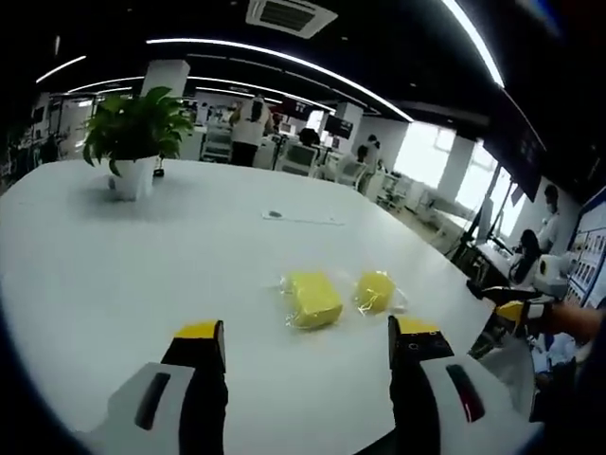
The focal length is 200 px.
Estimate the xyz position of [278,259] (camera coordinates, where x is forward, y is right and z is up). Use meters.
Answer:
(0.428, -0.060, -0.067)

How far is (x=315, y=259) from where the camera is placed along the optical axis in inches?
18.38

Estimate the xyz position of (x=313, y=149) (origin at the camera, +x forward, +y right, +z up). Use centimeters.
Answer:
(251.4, 9.7, 104.3)

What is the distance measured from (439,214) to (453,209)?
273.7 cm

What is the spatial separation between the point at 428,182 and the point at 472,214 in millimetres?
1506

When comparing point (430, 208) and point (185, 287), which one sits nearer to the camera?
point (185, 287)

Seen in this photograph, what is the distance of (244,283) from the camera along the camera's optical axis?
0.332 m

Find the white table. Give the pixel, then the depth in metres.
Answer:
(141, 256), 0.285 metres

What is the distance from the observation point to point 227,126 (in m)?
2.662

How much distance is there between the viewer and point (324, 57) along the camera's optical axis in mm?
3113

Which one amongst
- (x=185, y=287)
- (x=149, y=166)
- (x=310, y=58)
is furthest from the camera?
(x=310, y=58)

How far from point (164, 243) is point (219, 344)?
1.214 feet

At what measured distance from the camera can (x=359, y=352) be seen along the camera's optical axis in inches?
10.38

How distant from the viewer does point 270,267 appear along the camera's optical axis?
39.3cm

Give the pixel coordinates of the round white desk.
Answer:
(114, 265)

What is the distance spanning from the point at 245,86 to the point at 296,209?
637.6 centimetres

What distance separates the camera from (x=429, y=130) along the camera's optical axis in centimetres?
432.8

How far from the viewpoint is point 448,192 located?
3990 mm

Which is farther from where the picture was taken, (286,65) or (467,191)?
(286,65)
